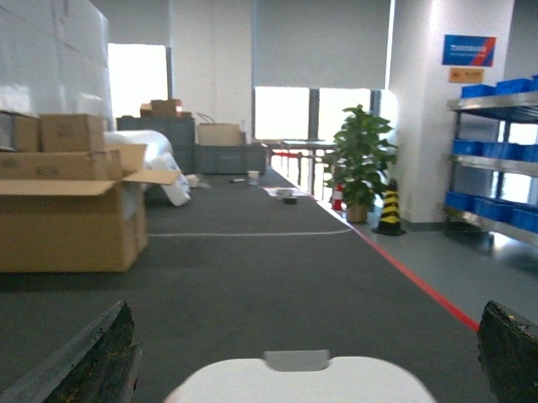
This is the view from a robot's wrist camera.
<question>So how far away from us is the box located at (64, 132) in this picture? No need to be exact. Spell it out.</question>
<answer>one hundred five centimetres</answer>
<question>How far should the jaws open to grab the box located at (64, 132)? No need to be exact. Spell it out.</question>
<answer>nine centimetres</answer>
